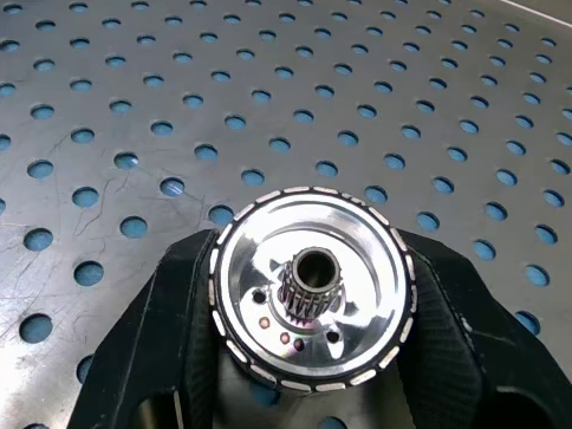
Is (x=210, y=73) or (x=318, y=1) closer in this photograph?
(x=210, y=73)

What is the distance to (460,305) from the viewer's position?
0.07 meters

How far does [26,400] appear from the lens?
8.4 centimetres

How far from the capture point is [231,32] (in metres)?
0.16

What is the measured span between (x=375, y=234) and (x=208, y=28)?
107 millimetres

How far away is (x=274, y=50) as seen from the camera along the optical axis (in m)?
0.16

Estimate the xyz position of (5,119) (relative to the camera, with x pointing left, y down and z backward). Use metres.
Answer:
(0.077, -0.026, -0.120)

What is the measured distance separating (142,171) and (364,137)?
6.5 cm

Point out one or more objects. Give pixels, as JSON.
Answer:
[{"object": "metal roller", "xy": [311, 287]}]

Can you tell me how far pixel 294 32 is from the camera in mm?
167

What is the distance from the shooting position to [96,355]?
65 millimetres

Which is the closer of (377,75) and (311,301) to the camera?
(311,301)

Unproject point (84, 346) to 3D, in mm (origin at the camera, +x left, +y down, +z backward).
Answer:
(40, 27, -91)

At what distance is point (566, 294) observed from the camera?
121 millimetres

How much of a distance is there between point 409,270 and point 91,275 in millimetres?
67

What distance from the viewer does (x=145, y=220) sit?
110 millimetres

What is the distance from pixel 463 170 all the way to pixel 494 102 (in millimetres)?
39

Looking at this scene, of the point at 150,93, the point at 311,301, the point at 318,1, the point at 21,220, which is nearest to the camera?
the point at 311,301
